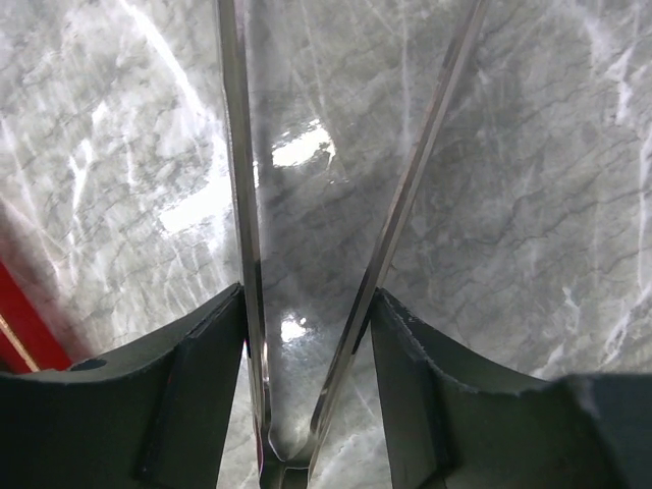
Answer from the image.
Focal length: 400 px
Q: How far is the spot at column 359, row 398 from me, looking through this camera?
A: 0.166 m.
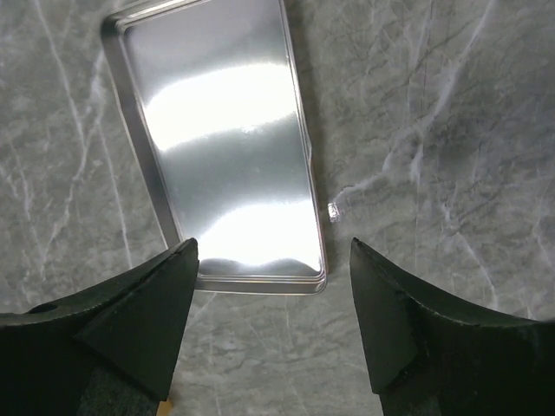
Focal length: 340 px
Q: How far is the spot at column 34, row 318 from me, looking through this camera?
A: 0.063 m.
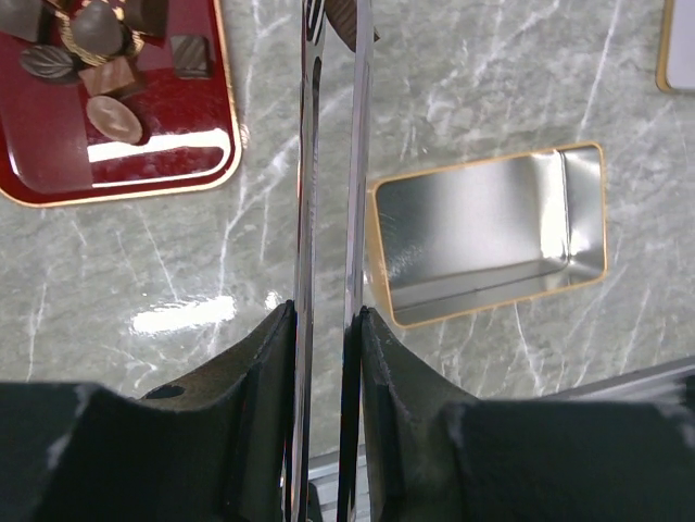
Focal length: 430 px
Q: How far is the spot at column 465, row 84 from me, looking through this camera?
A: 0.352 m.
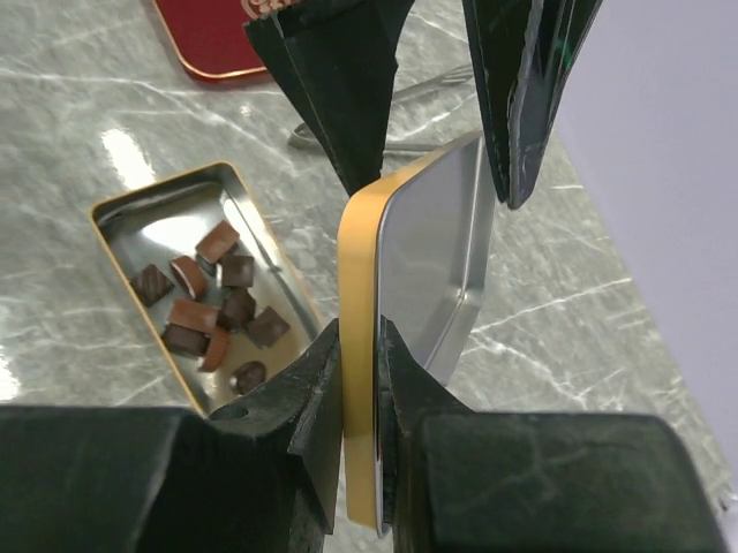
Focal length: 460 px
Q: How far is the spot at column 687, row 99 from me, looking through this camera?
A: 0.510 m.
